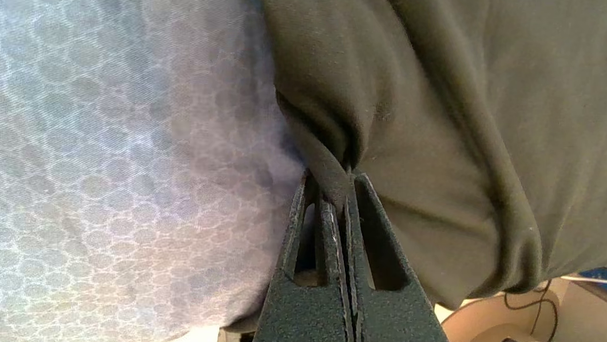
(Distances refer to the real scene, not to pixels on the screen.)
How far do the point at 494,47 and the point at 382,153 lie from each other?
0.214ft

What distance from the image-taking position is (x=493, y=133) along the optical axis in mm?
157

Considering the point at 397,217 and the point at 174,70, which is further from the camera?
the point at 397,217

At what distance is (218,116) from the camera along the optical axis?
119 mm

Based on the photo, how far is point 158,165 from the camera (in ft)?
0.382

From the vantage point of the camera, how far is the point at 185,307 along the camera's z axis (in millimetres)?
148

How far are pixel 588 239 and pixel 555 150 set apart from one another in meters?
0.087

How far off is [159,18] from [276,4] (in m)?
0.032

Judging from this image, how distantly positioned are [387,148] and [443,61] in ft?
0.120

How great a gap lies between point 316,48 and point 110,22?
0.054 meters

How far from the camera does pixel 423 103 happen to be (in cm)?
14.3

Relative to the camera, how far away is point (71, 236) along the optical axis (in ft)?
0.379

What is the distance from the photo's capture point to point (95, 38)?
97mm

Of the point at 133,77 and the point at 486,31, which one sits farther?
the point at 486,31

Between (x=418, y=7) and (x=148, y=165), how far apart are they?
0.329ft

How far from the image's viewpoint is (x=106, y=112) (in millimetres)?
104

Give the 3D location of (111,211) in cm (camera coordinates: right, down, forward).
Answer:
(-6.0, 1.3, 11.6)

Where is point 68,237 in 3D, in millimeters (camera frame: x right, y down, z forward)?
(-74, 21, 115)

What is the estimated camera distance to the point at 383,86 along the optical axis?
127 millimetres

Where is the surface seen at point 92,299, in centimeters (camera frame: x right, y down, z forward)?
(-7.6, 4.6, 13.1)

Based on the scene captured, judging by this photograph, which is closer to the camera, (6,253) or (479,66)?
(6,253)
